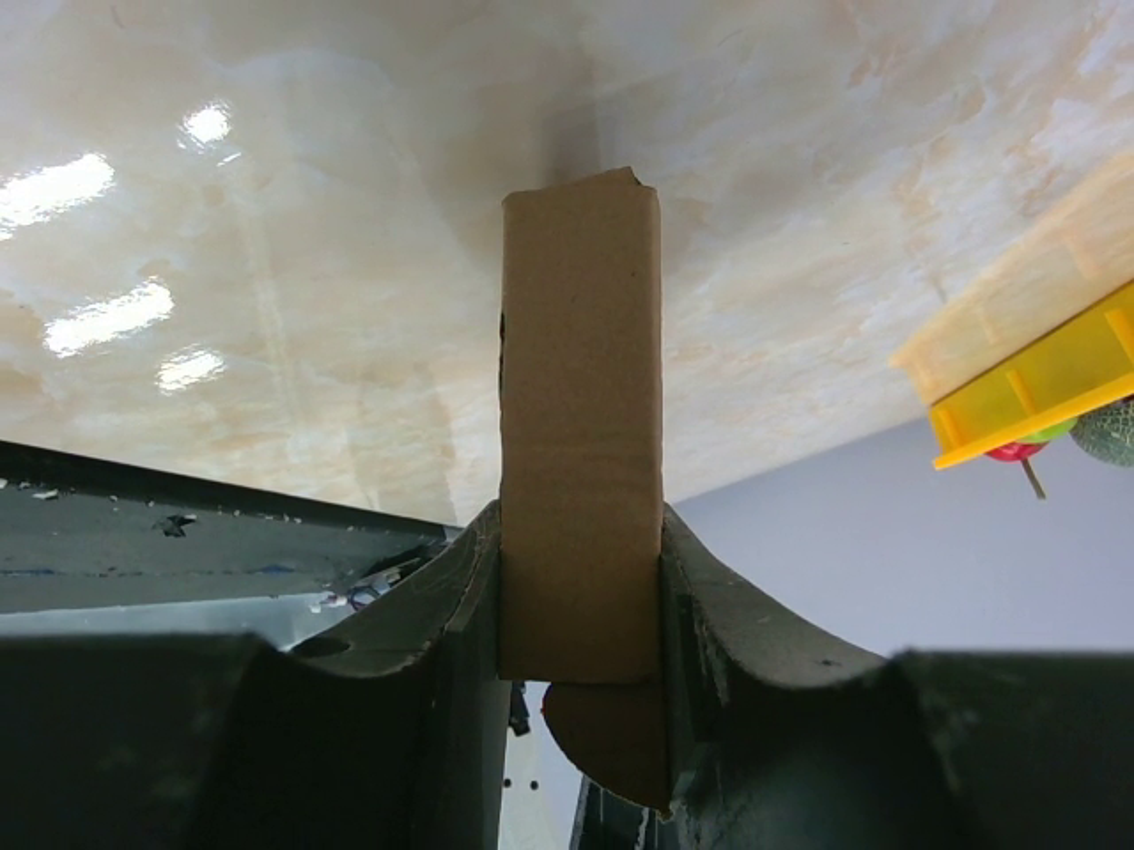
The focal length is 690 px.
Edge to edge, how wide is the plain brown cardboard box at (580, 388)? I'd put it at 26 mm.
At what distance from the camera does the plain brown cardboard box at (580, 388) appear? It's 114 mm away.
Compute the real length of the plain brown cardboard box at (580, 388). Approximately 83 mm.
